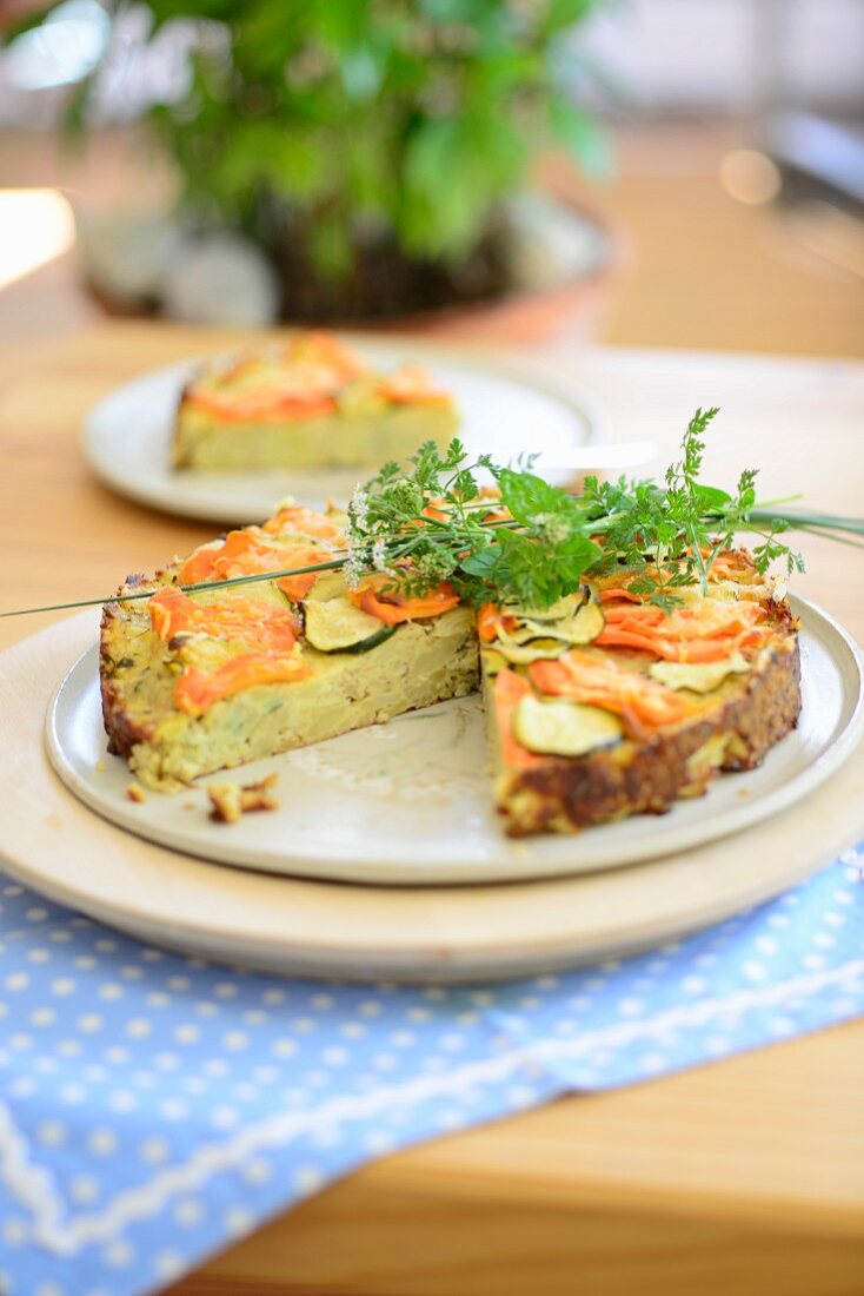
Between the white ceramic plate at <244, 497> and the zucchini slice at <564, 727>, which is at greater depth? white ceramic plate
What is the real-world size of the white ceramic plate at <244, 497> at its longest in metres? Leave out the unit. 0.239
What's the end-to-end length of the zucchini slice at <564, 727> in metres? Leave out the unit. 0.033
